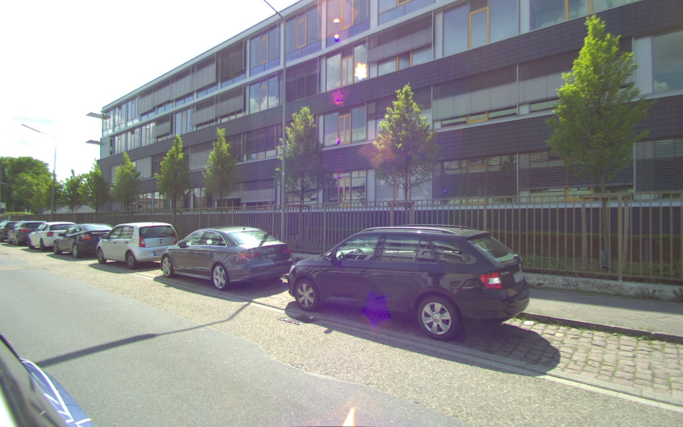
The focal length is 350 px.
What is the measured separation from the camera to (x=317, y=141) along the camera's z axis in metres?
14.3

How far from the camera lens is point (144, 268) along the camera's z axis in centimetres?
1103

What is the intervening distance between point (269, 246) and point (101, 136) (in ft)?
166

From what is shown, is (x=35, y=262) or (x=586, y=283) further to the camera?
(x=35, y=262)

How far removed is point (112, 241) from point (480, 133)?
51.4ft

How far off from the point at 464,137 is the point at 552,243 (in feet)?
34.0

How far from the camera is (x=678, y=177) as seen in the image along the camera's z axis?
12.4m

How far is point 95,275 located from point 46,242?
11655mm

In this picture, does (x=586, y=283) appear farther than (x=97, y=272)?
No

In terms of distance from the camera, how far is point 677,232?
10874 millimetres

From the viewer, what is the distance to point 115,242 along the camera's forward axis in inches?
476

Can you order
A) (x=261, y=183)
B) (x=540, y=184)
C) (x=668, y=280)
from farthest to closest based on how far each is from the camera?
(x=261, y=183) → (x=540, y=184) → (x=668, y=280)

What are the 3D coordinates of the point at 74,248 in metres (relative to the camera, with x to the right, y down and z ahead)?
(-10.87, 1.46, 14.77)

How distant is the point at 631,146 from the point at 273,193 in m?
21.0

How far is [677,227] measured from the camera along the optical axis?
12232 millimetres

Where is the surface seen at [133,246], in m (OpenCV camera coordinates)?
(-6.45, 1.04, 11.30)

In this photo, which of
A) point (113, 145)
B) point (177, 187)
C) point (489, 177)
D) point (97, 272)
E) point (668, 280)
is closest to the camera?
point (668, 280)

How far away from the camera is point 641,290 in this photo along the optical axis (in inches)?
254

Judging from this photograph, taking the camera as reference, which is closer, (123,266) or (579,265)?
(579,265)

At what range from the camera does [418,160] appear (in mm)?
10607

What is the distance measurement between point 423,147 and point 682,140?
9.75 metres

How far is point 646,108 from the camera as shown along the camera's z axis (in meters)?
7.57

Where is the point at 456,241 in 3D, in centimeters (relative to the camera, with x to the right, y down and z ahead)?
(158, 38, 464)
